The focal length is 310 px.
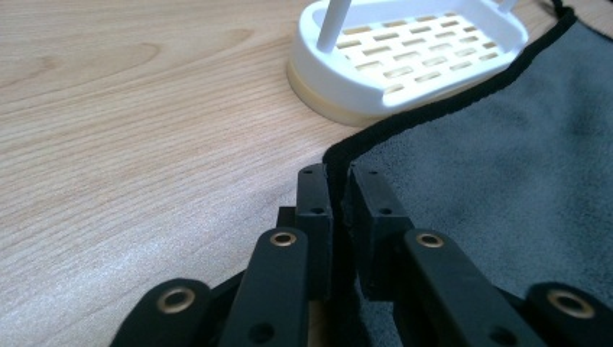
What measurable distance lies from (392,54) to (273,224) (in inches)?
4.70

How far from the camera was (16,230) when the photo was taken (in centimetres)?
9.1

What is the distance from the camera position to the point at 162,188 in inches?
4.32

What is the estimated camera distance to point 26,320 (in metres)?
0.081

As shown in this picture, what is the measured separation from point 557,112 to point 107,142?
25.5 cm

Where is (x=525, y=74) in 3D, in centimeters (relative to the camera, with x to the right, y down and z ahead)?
(15.5, -7.1, 22.1)

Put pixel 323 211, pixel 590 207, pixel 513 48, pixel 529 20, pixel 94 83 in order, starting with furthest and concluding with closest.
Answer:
pixel 529 20, pixel 513 48, pixel 590 207, pixel 94 83, pixel 323 211

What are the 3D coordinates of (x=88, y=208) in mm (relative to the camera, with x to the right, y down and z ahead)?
(-70, 11, 100)

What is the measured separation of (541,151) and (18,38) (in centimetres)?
26.1

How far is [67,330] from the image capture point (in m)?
0.082

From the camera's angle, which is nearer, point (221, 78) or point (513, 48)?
point (221, 78)

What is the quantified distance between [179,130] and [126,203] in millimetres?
35

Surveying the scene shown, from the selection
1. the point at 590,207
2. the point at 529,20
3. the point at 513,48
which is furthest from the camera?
the point at 529,20

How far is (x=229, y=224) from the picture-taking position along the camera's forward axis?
0.108 m

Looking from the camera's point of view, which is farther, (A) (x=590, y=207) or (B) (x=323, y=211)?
(A) (x=590, y=207)

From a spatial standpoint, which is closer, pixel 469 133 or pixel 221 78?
pixel 221 78

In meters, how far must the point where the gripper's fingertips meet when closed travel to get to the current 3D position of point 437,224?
0.040

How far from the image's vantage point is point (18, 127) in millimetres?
109

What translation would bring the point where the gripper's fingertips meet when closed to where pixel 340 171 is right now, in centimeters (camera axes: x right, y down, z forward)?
(0.3, -0.8, 0.5)

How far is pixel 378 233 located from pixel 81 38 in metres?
0.154

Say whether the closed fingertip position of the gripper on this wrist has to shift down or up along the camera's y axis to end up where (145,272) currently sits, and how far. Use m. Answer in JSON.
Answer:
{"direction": "down", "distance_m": 0.022}

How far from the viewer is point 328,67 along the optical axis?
130 millimetres

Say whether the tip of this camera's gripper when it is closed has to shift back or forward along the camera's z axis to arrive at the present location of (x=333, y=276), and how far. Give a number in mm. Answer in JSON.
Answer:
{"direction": "back", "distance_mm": 24}

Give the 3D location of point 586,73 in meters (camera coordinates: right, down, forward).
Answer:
(0.217, -0.078, 0.242)

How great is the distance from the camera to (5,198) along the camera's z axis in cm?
9.5

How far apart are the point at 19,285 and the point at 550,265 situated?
0.573 feet

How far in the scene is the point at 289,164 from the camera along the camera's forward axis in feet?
0.423
